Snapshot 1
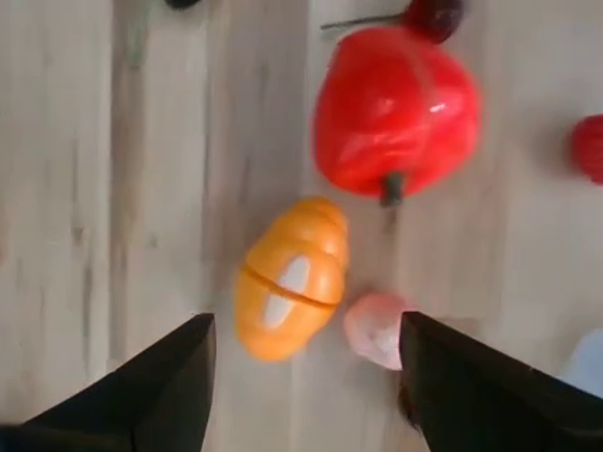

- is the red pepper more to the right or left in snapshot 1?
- right
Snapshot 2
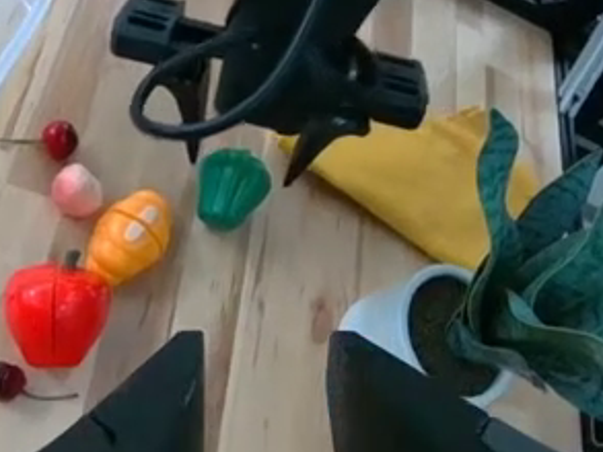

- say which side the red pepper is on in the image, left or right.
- left
